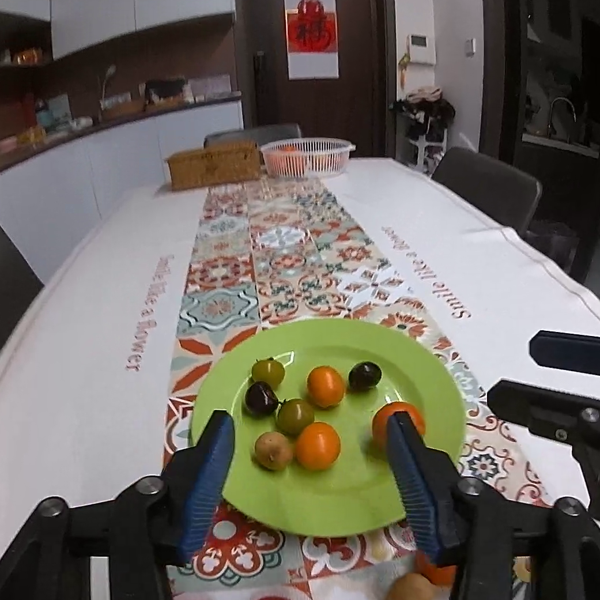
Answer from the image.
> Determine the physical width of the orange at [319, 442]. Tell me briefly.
That'd be about 34 mm.
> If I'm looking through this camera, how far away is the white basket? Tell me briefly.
I'd estimate 878 mm.
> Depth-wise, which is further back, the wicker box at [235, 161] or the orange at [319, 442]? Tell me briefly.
Probably the wicker box.
